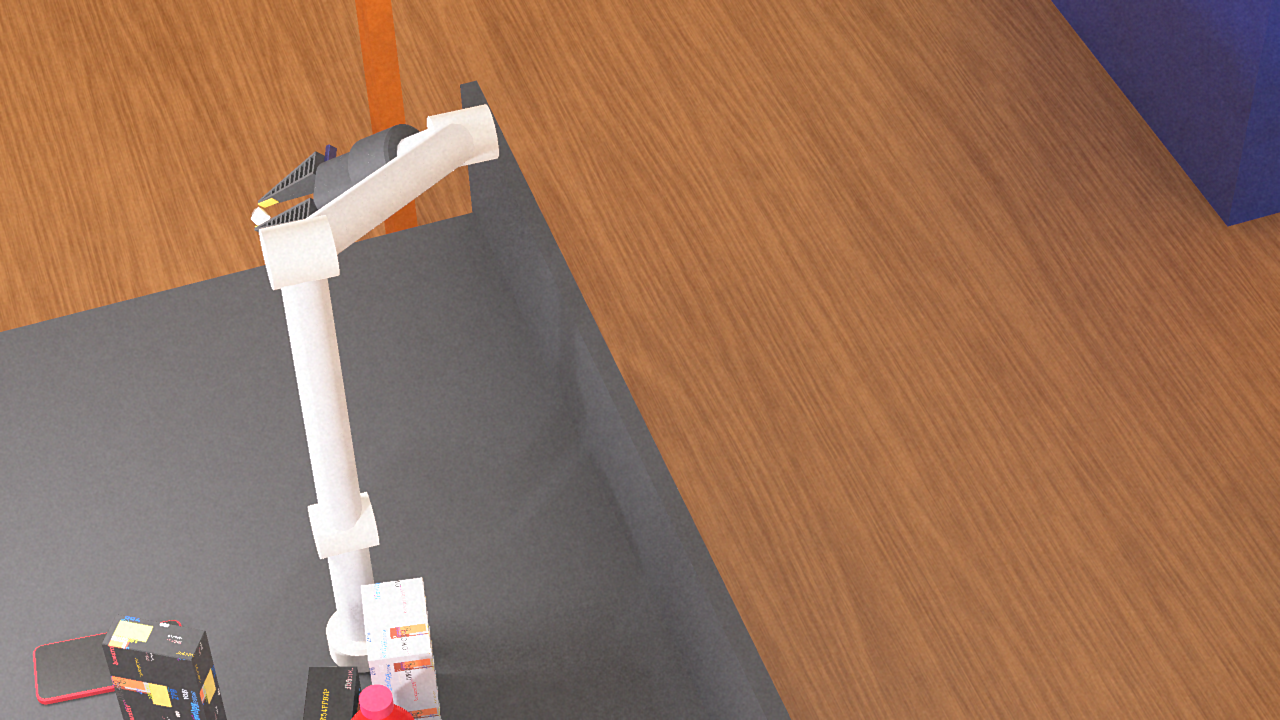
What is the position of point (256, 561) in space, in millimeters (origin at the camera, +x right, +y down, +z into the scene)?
(-397, 209, 2568)

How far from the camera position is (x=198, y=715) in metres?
2.309

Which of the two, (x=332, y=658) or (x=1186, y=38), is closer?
(x=332, y=658)

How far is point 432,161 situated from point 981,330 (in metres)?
1.538

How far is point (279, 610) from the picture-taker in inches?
99.29

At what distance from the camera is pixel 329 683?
240.5 centimetres

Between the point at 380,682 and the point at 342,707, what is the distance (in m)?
0.091

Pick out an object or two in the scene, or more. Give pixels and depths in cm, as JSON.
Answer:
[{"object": "box", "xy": [401, 645], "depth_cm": 229.7}]

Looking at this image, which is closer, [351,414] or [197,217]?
[351,414]

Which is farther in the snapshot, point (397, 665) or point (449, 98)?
point (449, 98)

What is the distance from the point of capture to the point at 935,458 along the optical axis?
3453mm

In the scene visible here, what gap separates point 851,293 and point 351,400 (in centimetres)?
115.9

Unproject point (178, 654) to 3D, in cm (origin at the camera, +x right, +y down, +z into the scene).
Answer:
(-41.9, 26.7, 225.2)

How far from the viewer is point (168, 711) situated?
231.7 cm

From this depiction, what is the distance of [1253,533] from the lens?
3.345 m

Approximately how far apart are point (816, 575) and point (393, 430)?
825mm

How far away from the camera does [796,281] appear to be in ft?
12.166

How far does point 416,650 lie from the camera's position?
7.522 ft
